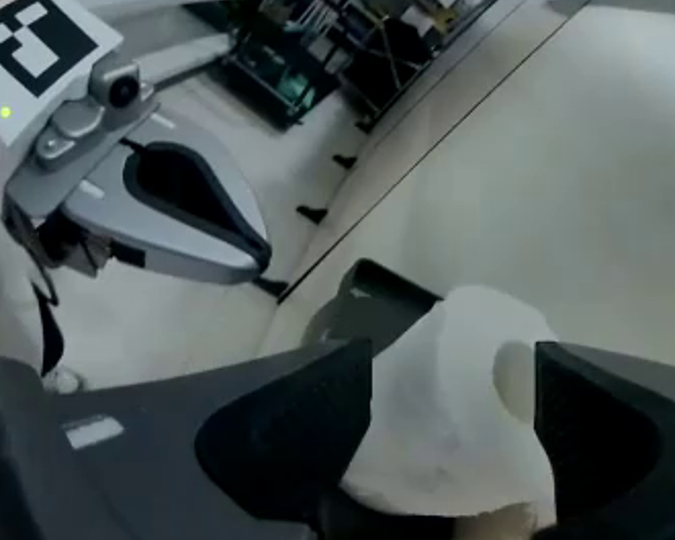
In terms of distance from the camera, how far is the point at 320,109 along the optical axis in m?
2.04

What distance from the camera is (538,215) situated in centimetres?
21.0

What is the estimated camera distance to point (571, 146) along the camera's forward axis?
204mm

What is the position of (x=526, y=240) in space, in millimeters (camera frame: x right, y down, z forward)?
(147, -18, 213)

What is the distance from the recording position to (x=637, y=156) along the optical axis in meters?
0.13

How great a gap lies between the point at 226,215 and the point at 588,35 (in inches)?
19.52

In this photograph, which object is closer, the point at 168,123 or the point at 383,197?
the point at 168,123

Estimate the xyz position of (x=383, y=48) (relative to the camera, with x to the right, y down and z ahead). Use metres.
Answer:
(0.245, -1.644, 1.928)

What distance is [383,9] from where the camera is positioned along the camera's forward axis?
234.5cm

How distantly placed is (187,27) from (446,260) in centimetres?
195.6

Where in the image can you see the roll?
(446,428)

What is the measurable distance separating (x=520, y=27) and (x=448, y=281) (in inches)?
32.09

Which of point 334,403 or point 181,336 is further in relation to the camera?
point 181,336

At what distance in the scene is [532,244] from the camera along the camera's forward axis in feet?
0.67

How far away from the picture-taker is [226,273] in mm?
168

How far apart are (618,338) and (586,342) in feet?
0.06

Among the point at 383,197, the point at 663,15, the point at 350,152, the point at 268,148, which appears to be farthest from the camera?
the point at 350,152

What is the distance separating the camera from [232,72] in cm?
158.7
